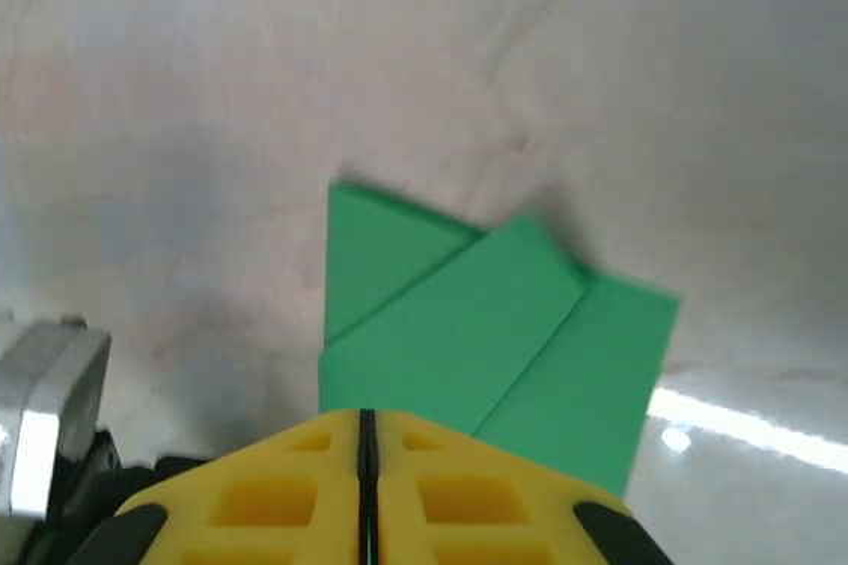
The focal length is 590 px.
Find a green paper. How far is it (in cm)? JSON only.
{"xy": [451, 344], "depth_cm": 15.2}
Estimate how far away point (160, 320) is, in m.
0.28
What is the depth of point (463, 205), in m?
0.14
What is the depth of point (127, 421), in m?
0.34
